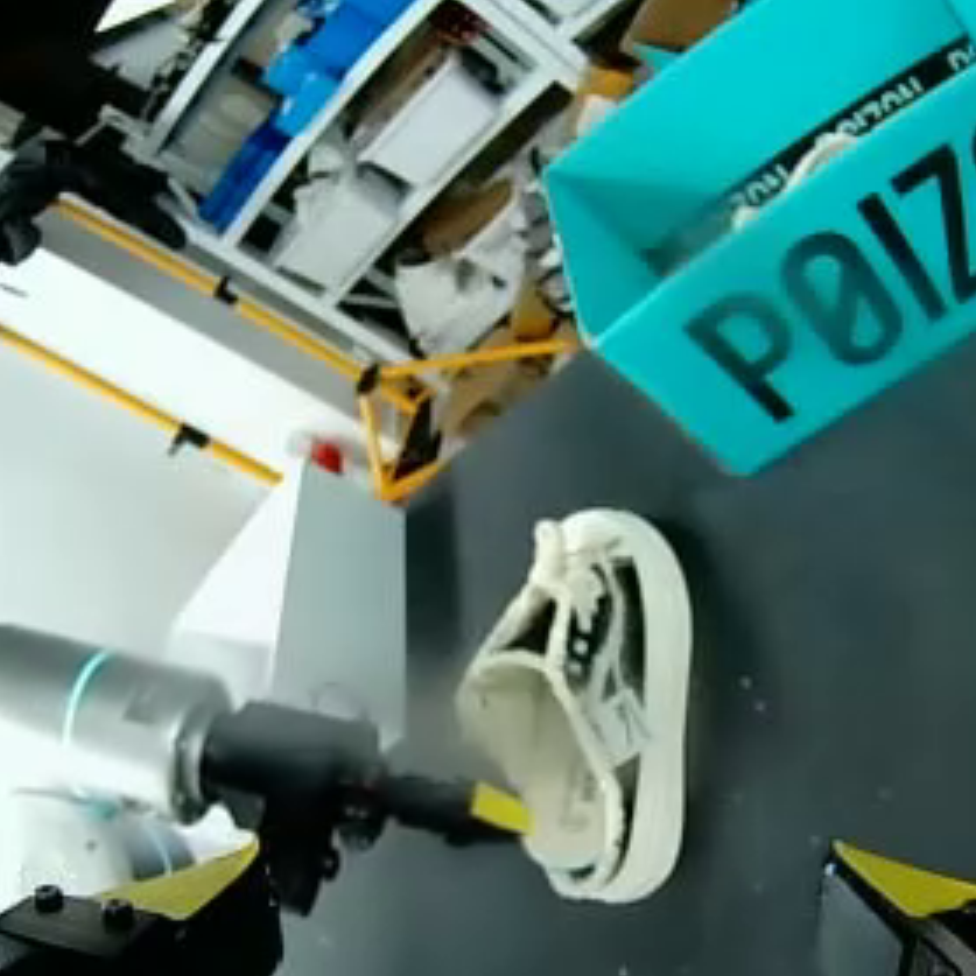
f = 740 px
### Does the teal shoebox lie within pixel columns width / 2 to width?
yes

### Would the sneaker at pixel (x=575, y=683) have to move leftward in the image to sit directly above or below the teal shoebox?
no

